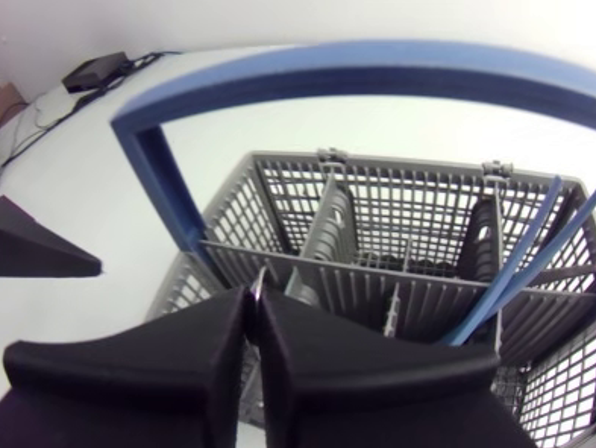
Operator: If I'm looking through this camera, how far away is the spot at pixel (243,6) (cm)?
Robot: 60.5cm
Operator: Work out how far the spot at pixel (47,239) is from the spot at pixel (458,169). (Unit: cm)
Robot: 20.9cm
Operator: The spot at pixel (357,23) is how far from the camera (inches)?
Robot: 21.6in
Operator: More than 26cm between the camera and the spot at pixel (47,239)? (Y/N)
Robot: N
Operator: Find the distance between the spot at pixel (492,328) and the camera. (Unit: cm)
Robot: 13.3cm
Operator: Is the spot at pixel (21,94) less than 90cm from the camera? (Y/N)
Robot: N
